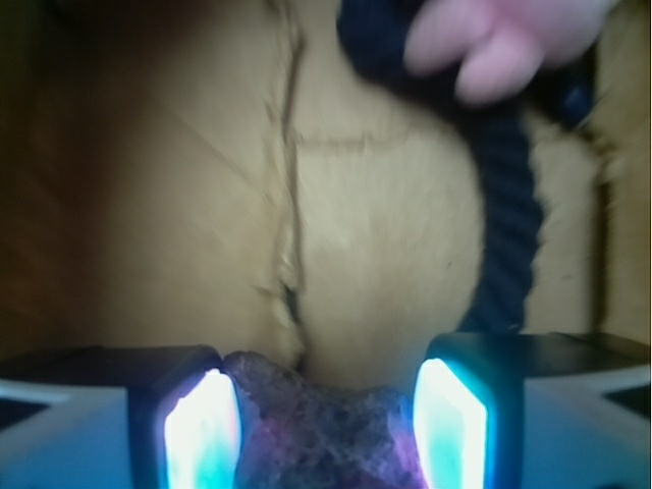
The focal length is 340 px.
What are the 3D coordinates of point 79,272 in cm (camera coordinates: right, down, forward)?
(-9.0, 0.9, 12.7)

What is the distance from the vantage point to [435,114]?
0.115 meters

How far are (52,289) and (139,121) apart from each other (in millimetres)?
74

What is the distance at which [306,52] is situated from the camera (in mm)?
119

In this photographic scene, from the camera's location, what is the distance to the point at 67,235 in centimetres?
12.8

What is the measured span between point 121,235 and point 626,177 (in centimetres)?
18.0

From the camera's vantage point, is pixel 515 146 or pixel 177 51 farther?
pixel 177 51

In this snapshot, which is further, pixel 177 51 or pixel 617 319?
pixel 177 51

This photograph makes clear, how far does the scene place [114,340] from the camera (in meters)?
0.125

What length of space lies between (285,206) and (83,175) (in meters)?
0.084

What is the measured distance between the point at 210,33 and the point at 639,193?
0.160 meters

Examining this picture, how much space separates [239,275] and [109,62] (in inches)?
3.99

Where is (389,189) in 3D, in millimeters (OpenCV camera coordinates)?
(28, -21, 116)

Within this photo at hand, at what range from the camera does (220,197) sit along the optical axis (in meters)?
0.121

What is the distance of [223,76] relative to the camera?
11.9 centimetres

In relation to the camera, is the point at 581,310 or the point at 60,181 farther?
the point at 60,181

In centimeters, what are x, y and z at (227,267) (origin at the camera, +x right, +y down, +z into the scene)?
(-2.9, 0.6, 11.9)

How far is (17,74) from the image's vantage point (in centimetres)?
10.6

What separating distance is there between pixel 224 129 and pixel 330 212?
4.8cm

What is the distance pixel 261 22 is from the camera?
4.53 inches

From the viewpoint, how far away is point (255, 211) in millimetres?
118
